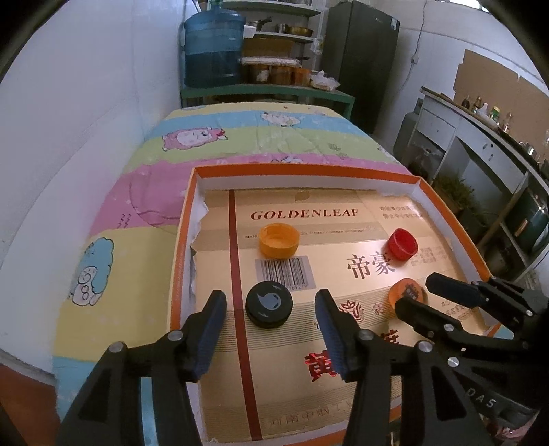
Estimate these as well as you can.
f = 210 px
1. Camera distance of the black cap at 269,302?
(A) 55 mm
(B) 37 mm
(C) 124 mm
(D) 83 mm
(C)
2. Estimate the black cap at 269,302's real width, not how big it looks in the image.
(A) 51 mm
(B) 29 mm
(B)
3. Estimate the true distance between the black cap at 269,302 and the red cap at 403,245.
(A) 550 mm
(B) 72 mm
(C) 142 mm
(D) 279 mm
(C)
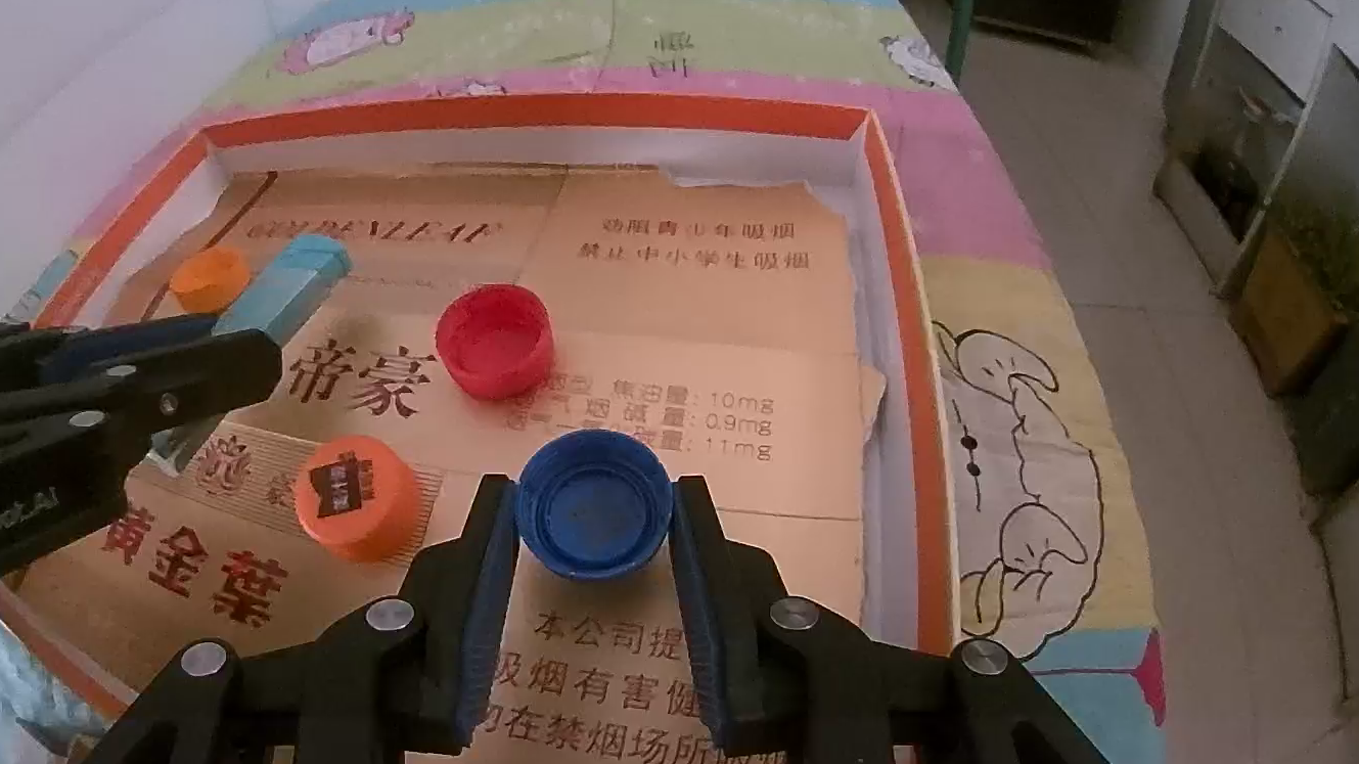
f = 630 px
4. Camera distance of the yellow-orange cap at 356,495?
(A) 80 mm
(B) 28 mm
(C) 136 mm
(D) 48 mm
(C)
5. Estimate the red cap at 493,338's real width, not how big it looks in the image.
(A) 8 mm
(B) 15 mm
(C) 4 mm
(D) 30 mm
(D)
6. Estimate the true distance between the yellow-orange cap at 356,495 and the blue cap at 595,495.
(A) 26 mm
(B) 57 mm
(B)
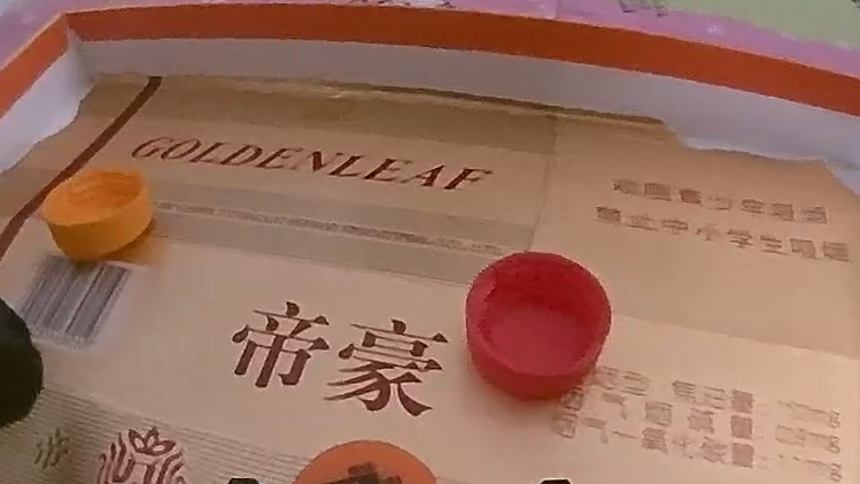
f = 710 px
7. Camera distance of the red cap at 535,307?
(A) 99 mm
(B) 151 mm
(C) 231 mm
(B)
